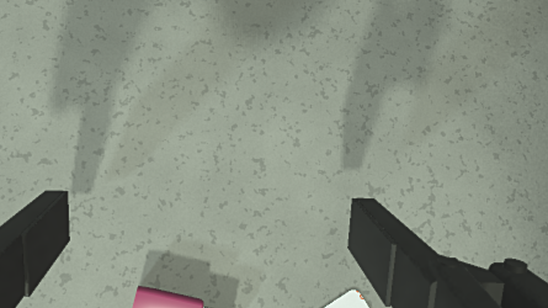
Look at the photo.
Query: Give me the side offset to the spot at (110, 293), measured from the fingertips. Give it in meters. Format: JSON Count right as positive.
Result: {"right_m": -0.037}
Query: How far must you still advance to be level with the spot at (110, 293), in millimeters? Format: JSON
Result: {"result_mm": 6}
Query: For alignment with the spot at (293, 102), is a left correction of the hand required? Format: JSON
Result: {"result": false}
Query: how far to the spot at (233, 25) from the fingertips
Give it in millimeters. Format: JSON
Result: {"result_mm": 91}
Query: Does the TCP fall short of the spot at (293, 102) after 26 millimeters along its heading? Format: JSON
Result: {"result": true}
